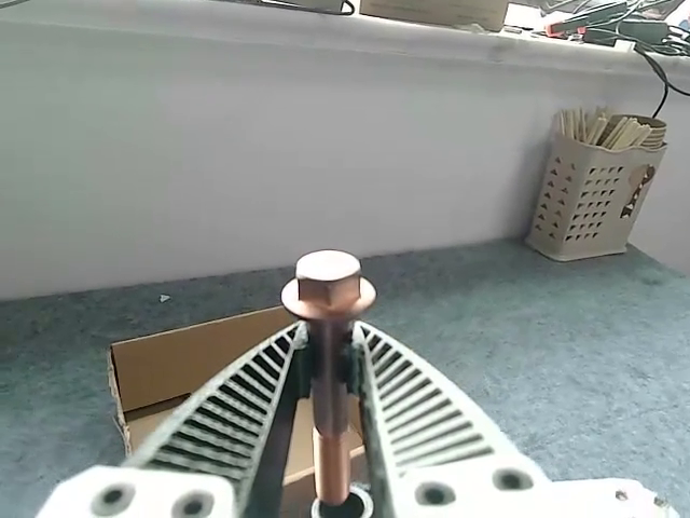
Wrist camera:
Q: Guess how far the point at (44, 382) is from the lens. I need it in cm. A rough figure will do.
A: Maybe 37 cm.
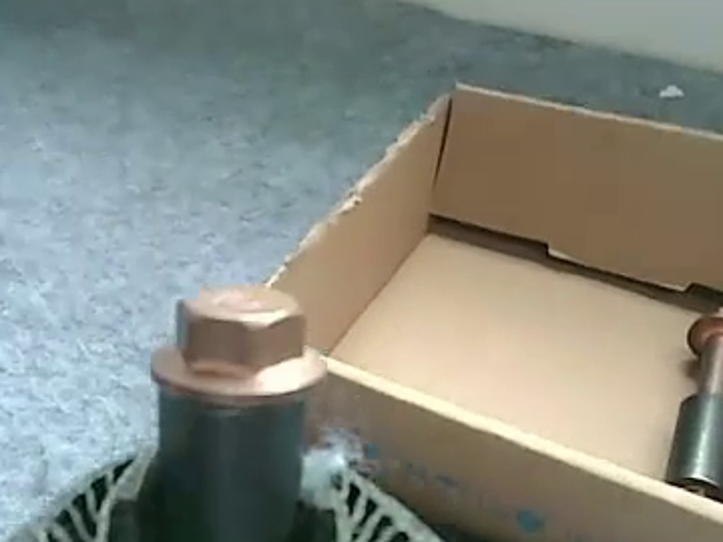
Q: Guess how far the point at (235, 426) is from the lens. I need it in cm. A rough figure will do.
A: Maybe 10 cm.
